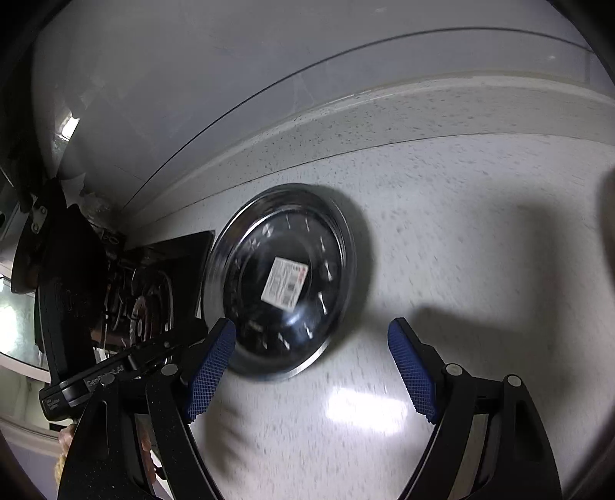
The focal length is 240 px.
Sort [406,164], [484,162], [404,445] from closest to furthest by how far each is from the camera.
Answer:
[404,445] < [484,162] < [406,164]

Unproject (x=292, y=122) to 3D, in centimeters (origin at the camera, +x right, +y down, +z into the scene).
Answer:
(-1.4, -13.6, 20.1)

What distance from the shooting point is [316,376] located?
14.5cm

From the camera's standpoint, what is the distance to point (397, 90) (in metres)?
0.139

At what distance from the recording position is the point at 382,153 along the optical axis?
0.549ft

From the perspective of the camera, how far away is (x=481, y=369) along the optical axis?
0.298 ft

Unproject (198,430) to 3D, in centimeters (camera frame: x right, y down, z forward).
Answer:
(-12.2, 19.1, 18.9)

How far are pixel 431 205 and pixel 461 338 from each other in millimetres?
86

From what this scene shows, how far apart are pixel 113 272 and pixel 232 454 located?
1.932 ft

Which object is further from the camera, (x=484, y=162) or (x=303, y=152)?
(x=303, y=152)

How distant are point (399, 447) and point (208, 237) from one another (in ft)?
0.905

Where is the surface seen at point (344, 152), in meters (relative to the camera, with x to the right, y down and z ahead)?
(0.036, -0.101, 0.199)

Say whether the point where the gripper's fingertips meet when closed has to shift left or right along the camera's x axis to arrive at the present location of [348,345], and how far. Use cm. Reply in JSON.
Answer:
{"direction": "right", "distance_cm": 2.5}

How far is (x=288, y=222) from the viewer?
7.62 inches

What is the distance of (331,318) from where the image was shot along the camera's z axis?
143 millimetres

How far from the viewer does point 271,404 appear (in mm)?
156

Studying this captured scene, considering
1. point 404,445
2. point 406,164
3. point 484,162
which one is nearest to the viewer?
point 404,445

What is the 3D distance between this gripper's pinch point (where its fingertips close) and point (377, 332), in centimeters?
4.3

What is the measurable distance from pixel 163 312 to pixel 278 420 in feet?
0.732

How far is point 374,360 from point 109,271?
67.7cm

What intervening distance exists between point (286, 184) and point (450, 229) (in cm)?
13.4

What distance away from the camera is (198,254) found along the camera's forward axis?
10.44 inches

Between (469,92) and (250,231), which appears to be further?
(250,231)

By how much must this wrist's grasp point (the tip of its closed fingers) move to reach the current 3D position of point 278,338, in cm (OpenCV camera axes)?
(-2.3, 2.3, 4.1)

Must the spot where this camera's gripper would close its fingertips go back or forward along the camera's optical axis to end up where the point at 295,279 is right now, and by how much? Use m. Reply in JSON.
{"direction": "forward", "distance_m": 0.048}

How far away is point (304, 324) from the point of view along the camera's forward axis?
0.162 metres

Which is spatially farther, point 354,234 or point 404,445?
point 354,234
